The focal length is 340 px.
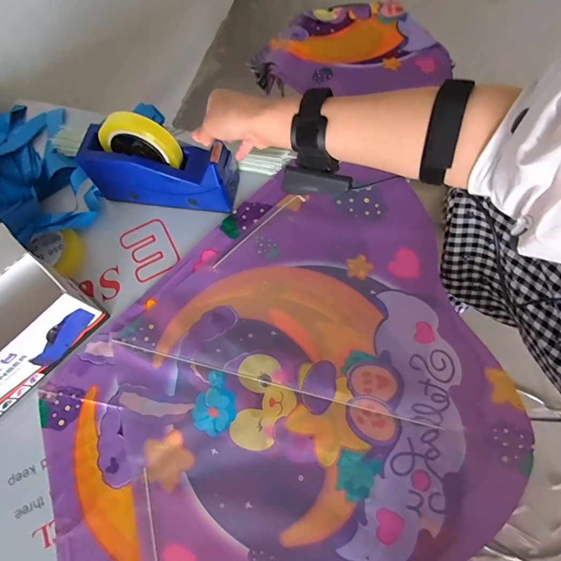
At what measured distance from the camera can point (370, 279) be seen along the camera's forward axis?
478 mm

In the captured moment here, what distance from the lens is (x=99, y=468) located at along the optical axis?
0.40m

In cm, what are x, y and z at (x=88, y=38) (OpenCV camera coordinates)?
(-58.9, -74.0, 105.1)

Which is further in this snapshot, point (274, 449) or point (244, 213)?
point (244, 213)

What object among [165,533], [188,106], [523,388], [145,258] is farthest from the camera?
[188,106]

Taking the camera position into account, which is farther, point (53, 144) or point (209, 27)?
point (209, 27)

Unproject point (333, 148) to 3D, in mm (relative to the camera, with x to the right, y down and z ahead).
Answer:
(50, -123, 321)

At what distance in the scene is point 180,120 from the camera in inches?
47.51

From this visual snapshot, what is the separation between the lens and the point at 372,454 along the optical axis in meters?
0.40

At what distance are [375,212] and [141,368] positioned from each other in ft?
1.29

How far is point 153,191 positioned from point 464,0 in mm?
1788

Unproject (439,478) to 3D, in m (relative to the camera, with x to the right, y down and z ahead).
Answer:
(0.179, 0.222, 0.386)

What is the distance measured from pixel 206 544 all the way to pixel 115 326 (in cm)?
28.3

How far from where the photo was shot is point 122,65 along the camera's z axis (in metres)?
1.13

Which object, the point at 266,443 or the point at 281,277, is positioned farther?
the point at 281,277

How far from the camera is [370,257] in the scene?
48.9 centimetres

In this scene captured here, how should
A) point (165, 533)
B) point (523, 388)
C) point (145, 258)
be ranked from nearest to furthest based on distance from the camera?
point (165, 533) < point (145, 258) < point (523, 388)

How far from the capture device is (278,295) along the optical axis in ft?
1.56

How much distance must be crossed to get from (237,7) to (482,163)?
172.2cm

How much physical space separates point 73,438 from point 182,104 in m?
1.21

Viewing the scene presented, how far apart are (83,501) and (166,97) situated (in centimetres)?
126.7

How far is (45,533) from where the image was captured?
0.38 metres

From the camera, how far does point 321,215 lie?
51.0cm
